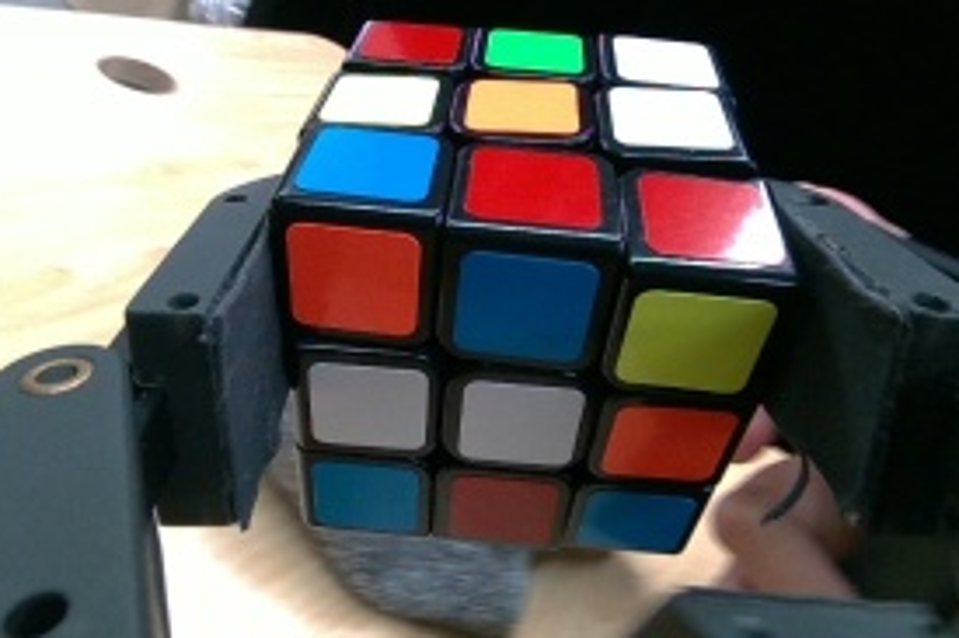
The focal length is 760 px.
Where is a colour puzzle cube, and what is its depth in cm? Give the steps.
Pixel: (535, 266)
Edges: (277, 272), (785, 304)
Size in the image = sqrt((785 - 277)^2 + (304 - 272)^2) = 509 px
Actual size: about 5.8 cm
Distance from the camera = focal length * actual size / size in the image = 760 * 5.8 / 509 = 8.7 cm
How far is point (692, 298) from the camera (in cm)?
8.3
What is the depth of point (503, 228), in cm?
8.5
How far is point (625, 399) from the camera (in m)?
0.091
